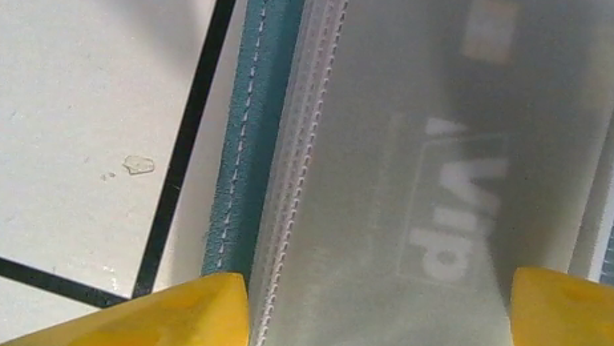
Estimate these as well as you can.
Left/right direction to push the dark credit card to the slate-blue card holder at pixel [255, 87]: left.
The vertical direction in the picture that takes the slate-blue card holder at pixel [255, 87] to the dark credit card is down.
